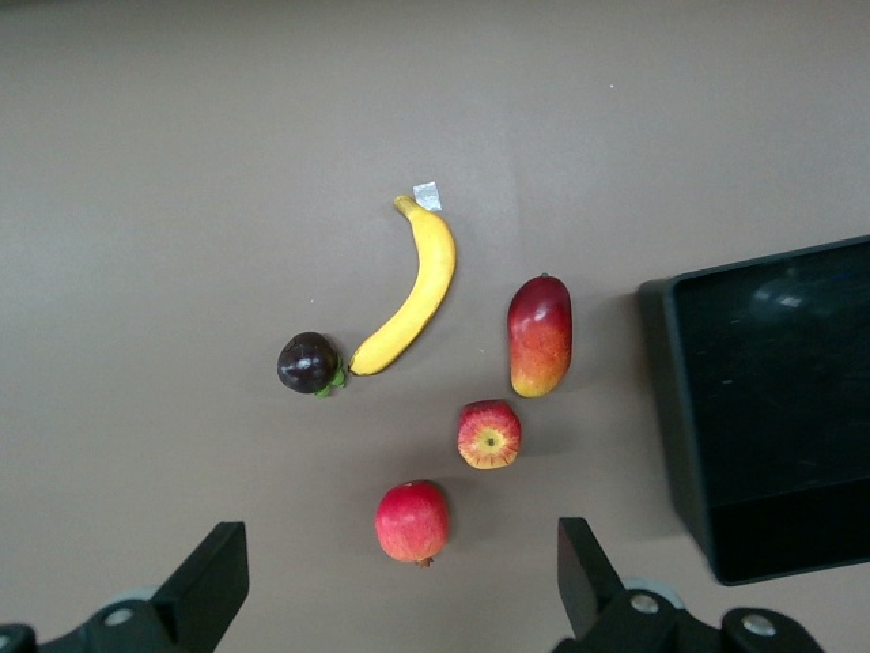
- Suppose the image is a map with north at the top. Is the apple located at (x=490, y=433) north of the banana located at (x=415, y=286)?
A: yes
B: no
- B
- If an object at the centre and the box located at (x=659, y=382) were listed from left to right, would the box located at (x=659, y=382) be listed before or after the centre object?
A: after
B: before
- A
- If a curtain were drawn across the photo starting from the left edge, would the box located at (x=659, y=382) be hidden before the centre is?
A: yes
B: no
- B
